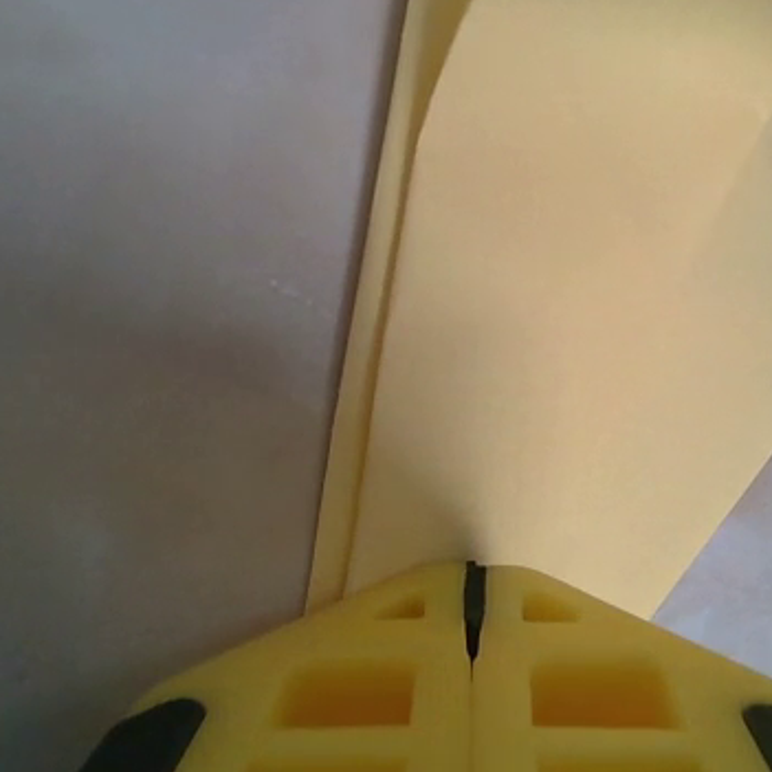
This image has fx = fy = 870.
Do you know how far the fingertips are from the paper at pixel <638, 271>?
Distance is 42 millimetres.

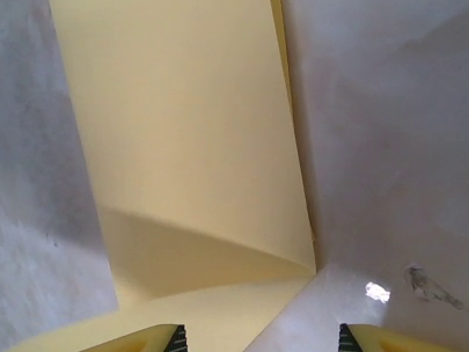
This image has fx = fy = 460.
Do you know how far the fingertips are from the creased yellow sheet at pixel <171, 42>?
Distance is 81 millimetres.

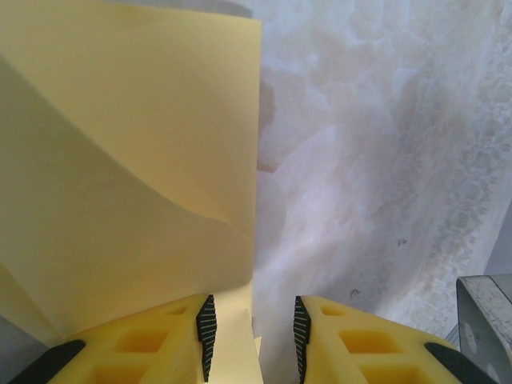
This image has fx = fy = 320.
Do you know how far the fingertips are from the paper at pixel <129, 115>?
Distance is 64 millimetres.

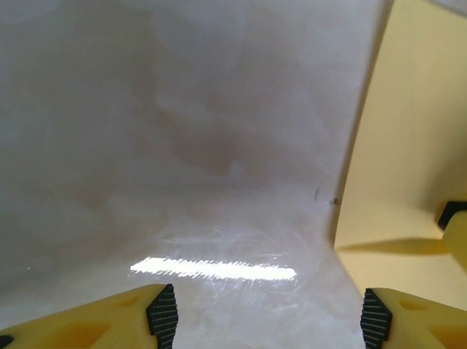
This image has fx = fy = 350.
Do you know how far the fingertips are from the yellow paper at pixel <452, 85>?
Distance is 119 millimetres.

